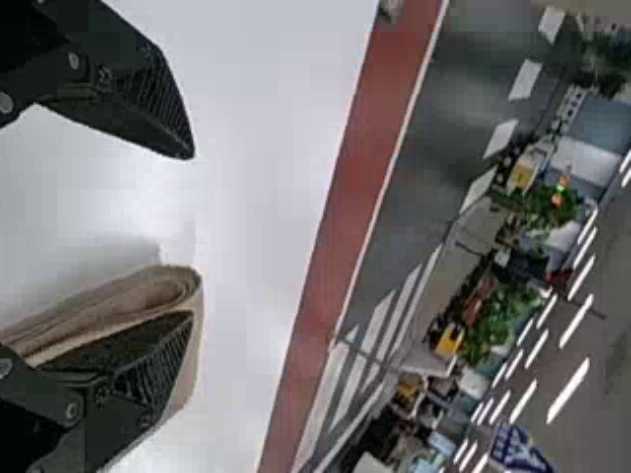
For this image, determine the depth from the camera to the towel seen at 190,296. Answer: 38 cm
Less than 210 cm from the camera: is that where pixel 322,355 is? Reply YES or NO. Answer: NO
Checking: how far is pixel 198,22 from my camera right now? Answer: 32 cm
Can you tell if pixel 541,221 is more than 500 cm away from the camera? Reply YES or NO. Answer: YES
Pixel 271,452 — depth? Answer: 384 cm
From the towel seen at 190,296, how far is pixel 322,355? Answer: 360 cm
